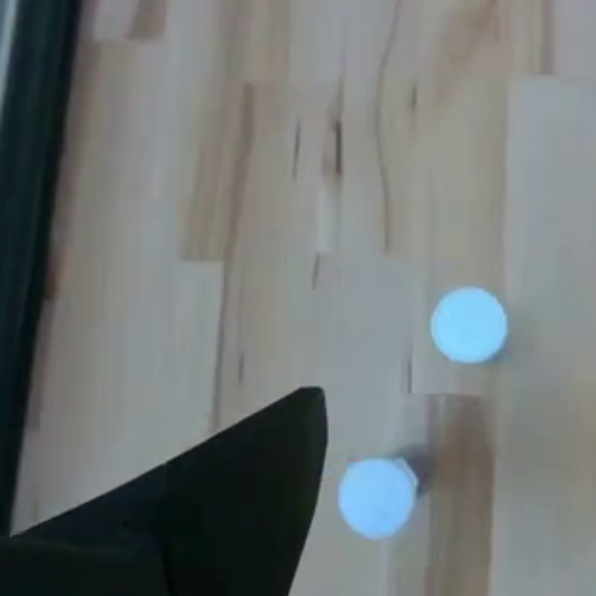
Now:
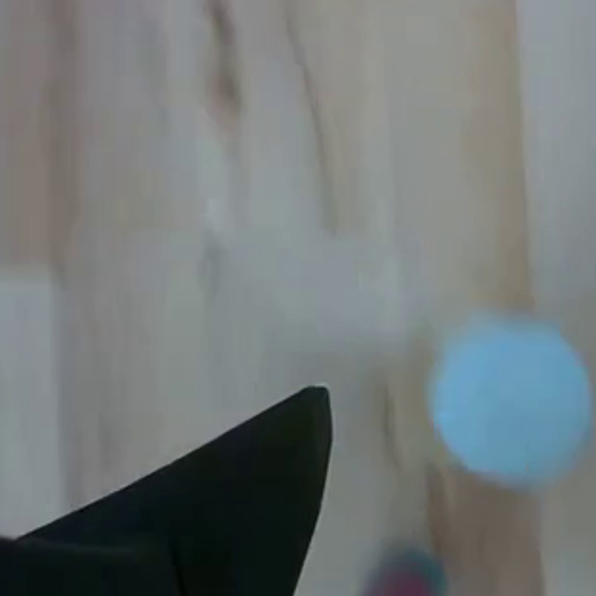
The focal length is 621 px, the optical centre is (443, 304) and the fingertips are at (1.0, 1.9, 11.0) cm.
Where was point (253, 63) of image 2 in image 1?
[350, 155]
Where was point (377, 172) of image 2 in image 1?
[418, 221]
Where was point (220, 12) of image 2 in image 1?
[338, 126]
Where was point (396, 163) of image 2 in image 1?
[430, 217]
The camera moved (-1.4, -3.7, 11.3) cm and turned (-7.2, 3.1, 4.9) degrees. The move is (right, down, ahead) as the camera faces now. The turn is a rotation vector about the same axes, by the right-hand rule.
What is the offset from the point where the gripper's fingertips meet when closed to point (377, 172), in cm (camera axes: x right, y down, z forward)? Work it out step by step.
Match in image 1: (418, 221)
Lens distortion: small
Corrected for the turn = (418, 221) rotated by (7.2, -3.1, -4.9) degrees = (373, 143)
Shift in y = 143 - 172 = -29 px
Pixels from centre = 143 - 304 = -161 px
Depth = (focal length · move down - pixels from centre · move ahead) / shift = (621 · (-3.7) - (-161) · 11.3) / (-29) = (-2297.7 - (-1819.3)) / (-29) = -478.4 / (-29) = 16.5 cm
Right of the camera = (x - centre x) · depth / focal length = (377 - 443) · 16.5 / 621 = -1.8 cm
Down from the camera = (y - centre y) · depth / focal length = (172 - 304) · 16.5 / 621 = -3.5 cm
From the fingertips = (right, down, depth) - fingertips = (-1.8, -3.5, 16.5) - (1.0, 1.9, 11.0) = (-2.8, -5.4, 5.5) cm
Between the fingers? no
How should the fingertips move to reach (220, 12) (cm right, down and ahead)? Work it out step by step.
Match in image 1: (338, 126)
Lens distortion: small
Corrected for the turn = (338, 126) rotated by (7.2, -3.1, -4.9) degrees = (278, 47)
Shift in x = 278 - 220 = 58 px
Pixels from centre = 278 - 443 = -165 px
Depth = (focal length · move right - pixels from centre · move ahead) / shift = (621 · (-1.4) - (-165) · 11.3) / 58 = (-869.4 - (-1864.5)) / 58 = 995.1 / 58 = 17.2 cm
Right of the camera = (x - centre x) · depth / focal length = (220 - 443) · 17.2 / 621 = -6.2 cm
Down from the camera = (y - centre y) · depth / focal length = (12 - 304) · 17.2 / 621 = -8.1 cm
From the fingertips = (right, down, depth) - fingertips = (-6.2, -8.1, 17.2) - (1.0, 1.9, 11.0) = (-7.2, -10.0, 6.2) cm
Between the fingers? no
